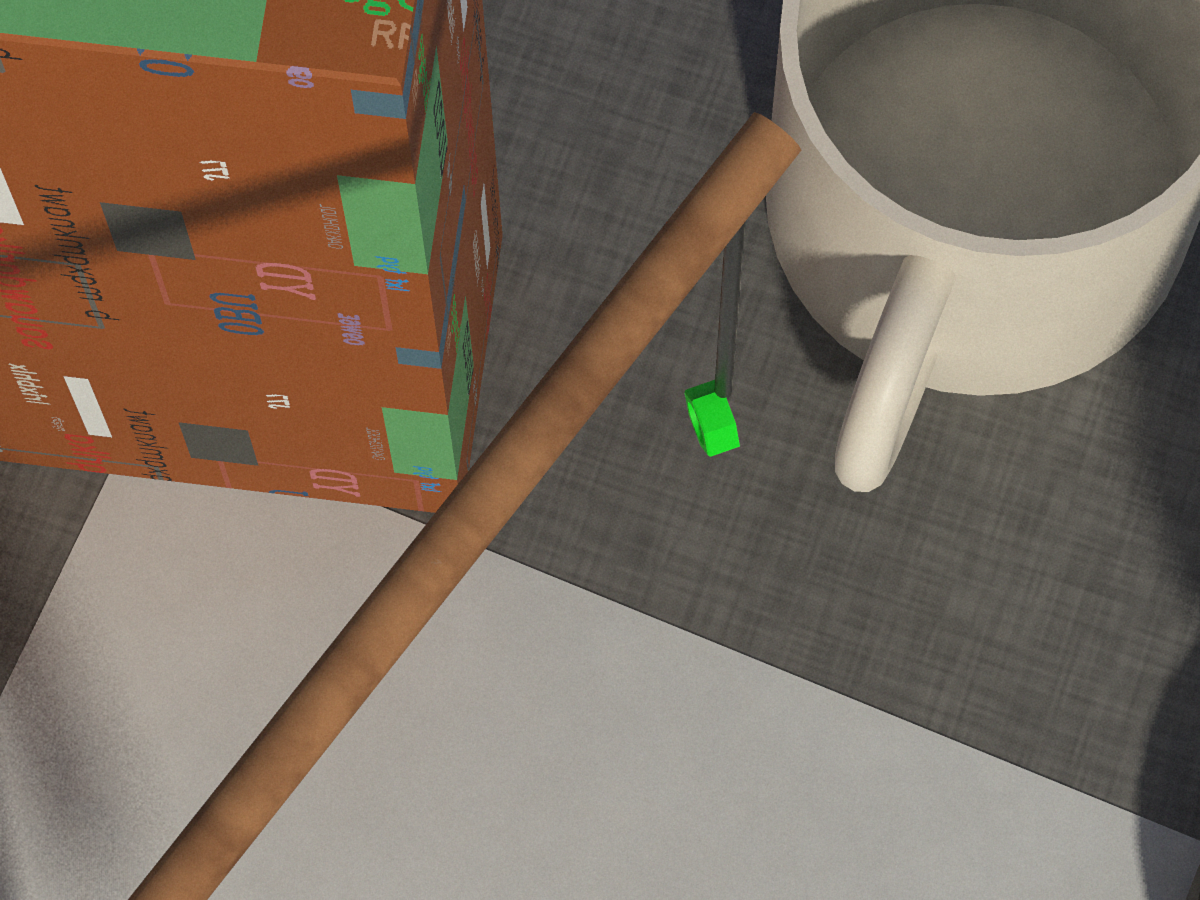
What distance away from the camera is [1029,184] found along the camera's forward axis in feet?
2.440

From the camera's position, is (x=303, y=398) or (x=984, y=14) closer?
(x=303, y=398)

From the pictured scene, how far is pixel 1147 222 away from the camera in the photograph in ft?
2.179

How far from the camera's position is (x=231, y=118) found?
0.549m

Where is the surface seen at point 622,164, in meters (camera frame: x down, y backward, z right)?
(-0.057, -0.750, 0.004)

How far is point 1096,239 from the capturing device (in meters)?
0.663

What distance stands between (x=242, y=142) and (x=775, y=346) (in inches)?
7.94

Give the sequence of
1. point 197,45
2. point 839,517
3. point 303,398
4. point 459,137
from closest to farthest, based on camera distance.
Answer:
point 197,45 → point 459,137 → point 303,398 → point 839,517

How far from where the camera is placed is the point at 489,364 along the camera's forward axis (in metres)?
0.737

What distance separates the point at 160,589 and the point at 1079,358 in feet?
0.599

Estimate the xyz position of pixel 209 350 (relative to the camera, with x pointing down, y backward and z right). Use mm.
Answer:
(-17, -651, -68)

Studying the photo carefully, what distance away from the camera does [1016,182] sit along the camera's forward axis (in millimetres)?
744

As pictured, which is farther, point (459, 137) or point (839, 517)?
point (839, 517)

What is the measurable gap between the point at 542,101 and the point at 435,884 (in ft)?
0.527

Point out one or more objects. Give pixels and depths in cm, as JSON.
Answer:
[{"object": "nut", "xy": [711, 419], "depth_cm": 57.0}]

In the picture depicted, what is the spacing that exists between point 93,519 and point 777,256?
144 millimetres

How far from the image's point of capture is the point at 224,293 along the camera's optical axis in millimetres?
622

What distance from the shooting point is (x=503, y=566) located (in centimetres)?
72.4
